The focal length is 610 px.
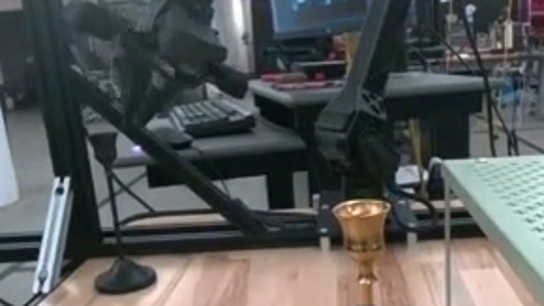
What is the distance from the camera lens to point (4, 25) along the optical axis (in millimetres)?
4199

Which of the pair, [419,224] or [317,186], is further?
[317,186]

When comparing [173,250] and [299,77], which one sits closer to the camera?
[173,250]

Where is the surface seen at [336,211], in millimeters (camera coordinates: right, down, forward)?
(37, 33, 339)

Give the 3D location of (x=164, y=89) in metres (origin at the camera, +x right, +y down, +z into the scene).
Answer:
(-0.109, -0.063, 0.646)

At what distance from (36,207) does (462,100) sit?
2873mm

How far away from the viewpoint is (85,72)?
2.463 feet

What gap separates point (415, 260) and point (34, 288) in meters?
0.43

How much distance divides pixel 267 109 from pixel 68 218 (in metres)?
0.67

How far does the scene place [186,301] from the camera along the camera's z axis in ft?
2.03

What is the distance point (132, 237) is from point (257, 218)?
0.17m

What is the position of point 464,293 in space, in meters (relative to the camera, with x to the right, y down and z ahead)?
(0.190, 0.138, 0.573)

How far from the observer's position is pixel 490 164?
44.9cm

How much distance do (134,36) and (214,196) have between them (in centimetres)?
22.8

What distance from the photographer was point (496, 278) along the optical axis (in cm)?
60.0

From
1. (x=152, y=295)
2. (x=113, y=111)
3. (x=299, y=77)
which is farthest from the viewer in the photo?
(x=299, y=77)

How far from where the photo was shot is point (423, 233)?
74.5 centimetres

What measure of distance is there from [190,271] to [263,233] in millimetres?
108

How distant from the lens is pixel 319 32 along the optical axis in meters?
1.33

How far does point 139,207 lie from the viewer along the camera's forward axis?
986 mm

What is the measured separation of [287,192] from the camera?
1133mm

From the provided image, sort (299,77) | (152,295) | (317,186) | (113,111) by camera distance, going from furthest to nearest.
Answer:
(299,77), (317,186), (113,111), (152,295)
